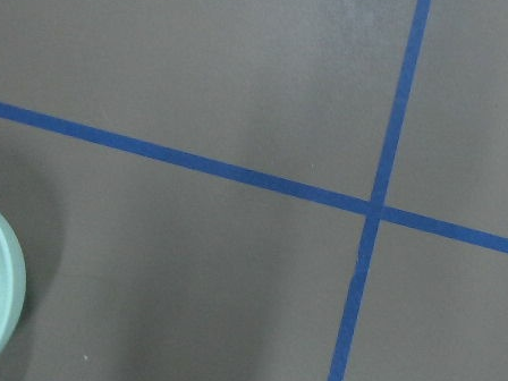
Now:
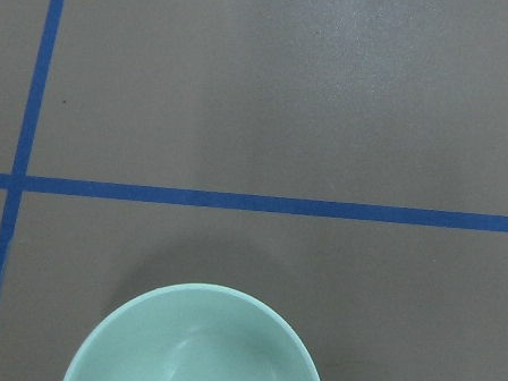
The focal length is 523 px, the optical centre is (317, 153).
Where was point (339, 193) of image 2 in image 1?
[109, 122]
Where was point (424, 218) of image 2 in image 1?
[181, 159]
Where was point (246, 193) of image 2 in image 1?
[23, 106]
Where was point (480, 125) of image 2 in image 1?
[254, 85]
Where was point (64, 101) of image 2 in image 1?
out of view
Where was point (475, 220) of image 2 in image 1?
[227, 169]
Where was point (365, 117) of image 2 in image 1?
[151, 58]
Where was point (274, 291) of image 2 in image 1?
[27, 200]
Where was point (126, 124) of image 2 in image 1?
out of view
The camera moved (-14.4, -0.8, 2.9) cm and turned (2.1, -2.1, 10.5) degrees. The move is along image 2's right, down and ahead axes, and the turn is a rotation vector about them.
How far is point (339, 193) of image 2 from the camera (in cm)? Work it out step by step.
Match in image 1: (109, 122)
Lens distortion: small
Corrected for the turn = (109, 122) rotated by (-2.1, 2.1, -10.5) degrees = (130, 178)
Shift in x = 130 - 339 = -209 px
Pixels from centre = 130 - 317 = -187 px
Depth = (focal length * move right - pixels from centre * move ahead) / shift = (523 * (-14.4) - (-187) * 2.9) / (-209) = (-7531.2 - (-542.3)) / (-209) = -6988.9 / (-209) = 33.4 cm
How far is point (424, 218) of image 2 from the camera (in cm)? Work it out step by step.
Match in image 1: (181, 159)
Lens distortion: small
Corrected for the turn = (181, 159) rotated by (-2.1, 2.1, -10.5) degrees = (206, 201)
Shift in x = 206 - 424 = -218 px
Pixels from centre = 206 - 317 = -111 px
Depth = (focal length * move right - pixels from centre * move ahead) / shift = (523 * (-14.4) - (-111) * 2.9) / (-218) = (-7531.2 - (-321.9)) / (-218) = -7209.3 / (-218) = 33.1 cm
